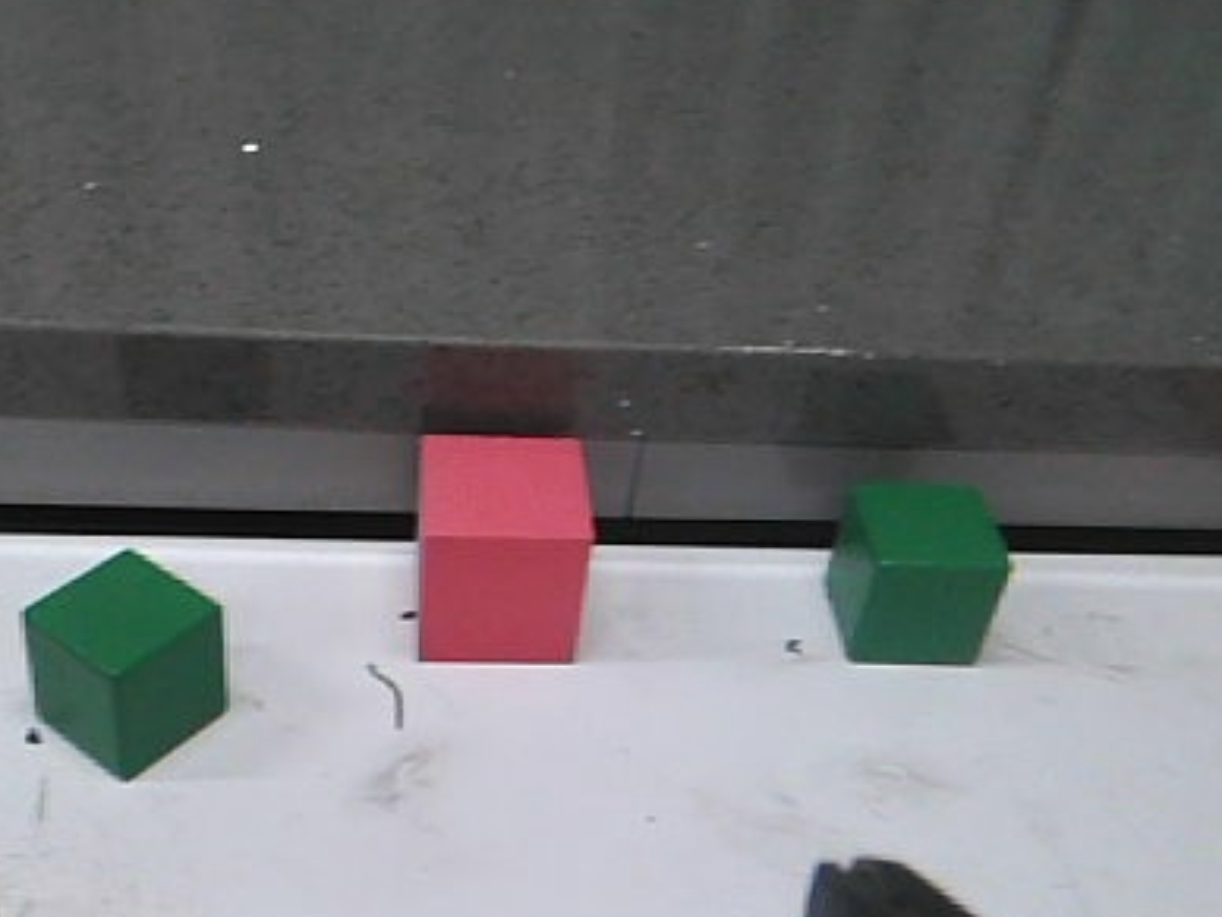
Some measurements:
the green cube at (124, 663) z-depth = 48.5 centimeters
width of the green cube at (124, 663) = 7.3 centimeters
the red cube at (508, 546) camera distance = 52.8 centimeters
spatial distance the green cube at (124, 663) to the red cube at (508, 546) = 13.6 centimeters
